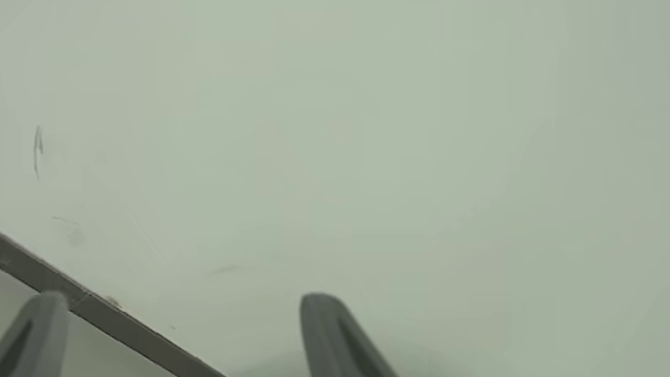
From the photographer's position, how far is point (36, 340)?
0.288 feet

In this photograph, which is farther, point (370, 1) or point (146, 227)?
point (146, 227)

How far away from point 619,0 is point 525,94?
102 millimetres

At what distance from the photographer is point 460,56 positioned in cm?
56.5

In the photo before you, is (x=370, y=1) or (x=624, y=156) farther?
(x=624, y=156)

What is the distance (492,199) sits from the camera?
659mm

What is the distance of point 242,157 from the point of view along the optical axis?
23.20 inches

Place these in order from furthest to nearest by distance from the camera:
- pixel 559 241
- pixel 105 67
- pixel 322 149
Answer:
1. pixel 559 241
2. pixel 322 149
3. pixel 105 67

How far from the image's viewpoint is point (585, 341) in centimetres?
80.3

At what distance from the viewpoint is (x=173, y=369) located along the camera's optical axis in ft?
2.430

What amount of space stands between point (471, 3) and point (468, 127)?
0.393 ft

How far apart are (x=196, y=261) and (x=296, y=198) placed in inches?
5.48

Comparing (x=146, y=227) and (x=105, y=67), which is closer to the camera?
(x=105, y=67)

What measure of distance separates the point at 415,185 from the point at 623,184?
0.208 meters

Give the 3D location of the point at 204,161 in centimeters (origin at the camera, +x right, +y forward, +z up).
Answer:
(-13.0, 58.4, 2.7)

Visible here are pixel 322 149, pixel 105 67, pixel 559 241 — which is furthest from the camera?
pixel 559 241

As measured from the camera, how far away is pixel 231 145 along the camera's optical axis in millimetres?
579

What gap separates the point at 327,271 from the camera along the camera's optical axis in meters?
0.686

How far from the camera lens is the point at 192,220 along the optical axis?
2.043ft

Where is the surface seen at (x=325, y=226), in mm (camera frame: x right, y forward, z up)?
(-11, 651, -43)

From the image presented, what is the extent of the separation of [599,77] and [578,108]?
3.2 centimetres

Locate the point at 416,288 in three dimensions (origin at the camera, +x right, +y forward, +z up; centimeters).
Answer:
(9.2, 71.9, -11.9)

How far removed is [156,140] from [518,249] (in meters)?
0.411
